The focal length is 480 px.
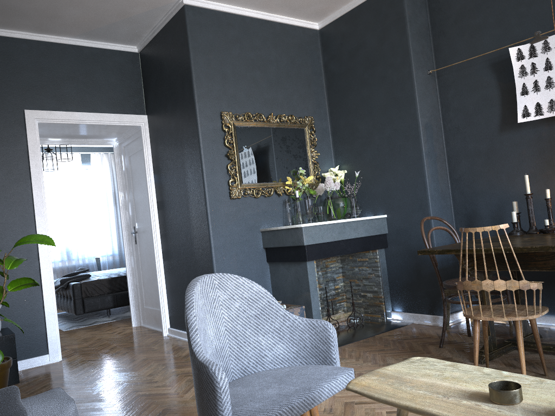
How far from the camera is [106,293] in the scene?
6.41m

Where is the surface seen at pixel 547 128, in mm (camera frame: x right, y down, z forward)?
(1963, -638, 3499)

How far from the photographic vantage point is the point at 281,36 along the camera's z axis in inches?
184

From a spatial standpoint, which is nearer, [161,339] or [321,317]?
[321,317]

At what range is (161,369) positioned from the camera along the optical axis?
3638 mm

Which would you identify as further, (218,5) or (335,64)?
(335,64)

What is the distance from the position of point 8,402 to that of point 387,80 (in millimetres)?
3936

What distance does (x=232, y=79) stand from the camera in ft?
14.1

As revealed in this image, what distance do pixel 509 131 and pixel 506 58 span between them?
56cm

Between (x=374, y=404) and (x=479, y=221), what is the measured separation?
2.13 metres

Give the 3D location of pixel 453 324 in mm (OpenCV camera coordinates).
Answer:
(1468, 904, 3999)

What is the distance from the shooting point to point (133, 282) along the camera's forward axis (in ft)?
18.6

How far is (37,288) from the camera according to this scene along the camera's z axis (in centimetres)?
428

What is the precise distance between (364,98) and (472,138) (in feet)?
3.51

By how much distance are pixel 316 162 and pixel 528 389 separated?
12.5 ft

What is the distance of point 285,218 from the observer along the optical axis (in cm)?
444

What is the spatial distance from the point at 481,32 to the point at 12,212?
423 centimetres

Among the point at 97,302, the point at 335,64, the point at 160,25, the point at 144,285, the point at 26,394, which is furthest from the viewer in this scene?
the point at 97,302

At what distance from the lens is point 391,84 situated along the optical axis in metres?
4.25

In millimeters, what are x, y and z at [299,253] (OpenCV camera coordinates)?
(180, 313, 3943)

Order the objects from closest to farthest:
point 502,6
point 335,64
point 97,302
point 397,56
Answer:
point 502,6 < point 397,56 < point 335,64 < point 97,302

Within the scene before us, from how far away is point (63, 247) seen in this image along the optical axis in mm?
8617
